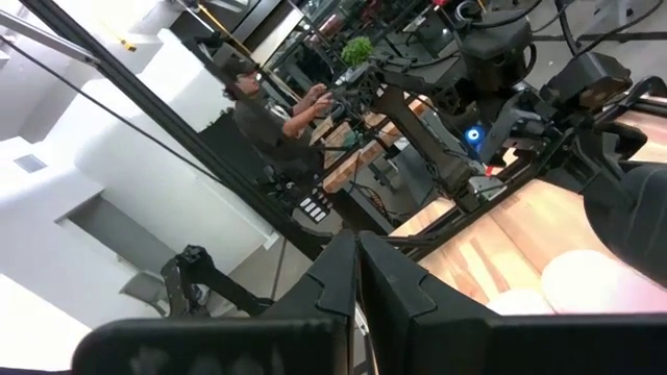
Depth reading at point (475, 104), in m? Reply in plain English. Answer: It's about 0.46 metres away.
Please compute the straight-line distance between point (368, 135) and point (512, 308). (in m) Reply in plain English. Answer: I get 1.57 metres.
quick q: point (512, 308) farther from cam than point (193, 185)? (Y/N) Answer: N
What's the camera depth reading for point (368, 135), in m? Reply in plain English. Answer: Maybe 1.88 metres.
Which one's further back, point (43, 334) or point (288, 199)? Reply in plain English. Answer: Point (43, 334) is further.
